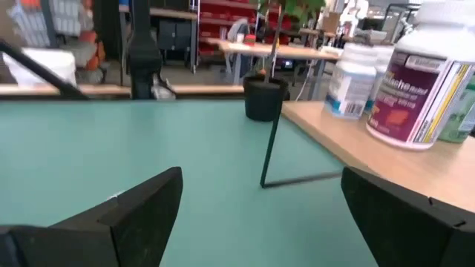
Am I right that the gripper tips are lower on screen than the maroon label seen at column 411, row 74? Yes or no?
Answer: Yes.
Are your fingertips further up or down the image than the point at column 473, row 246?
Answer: Up.
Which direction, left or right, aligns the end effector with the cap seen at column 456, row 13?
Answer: Right.
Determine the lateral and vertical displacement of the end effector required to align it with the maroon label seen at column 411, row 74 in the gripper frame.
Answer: Right 14.8 cm, then up 3.1 cm.
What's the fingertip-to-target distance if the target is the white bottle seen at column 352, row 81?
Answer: 21.1 cm.
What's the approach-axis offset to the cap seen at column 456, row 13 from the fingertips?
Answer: 12.5 cm.
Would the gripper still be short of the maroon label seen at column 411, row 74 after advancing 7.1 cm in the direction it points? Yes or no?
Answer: Yes.
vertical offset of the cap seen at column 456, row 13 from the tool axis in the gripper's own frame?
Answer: Up 8.0 cm.
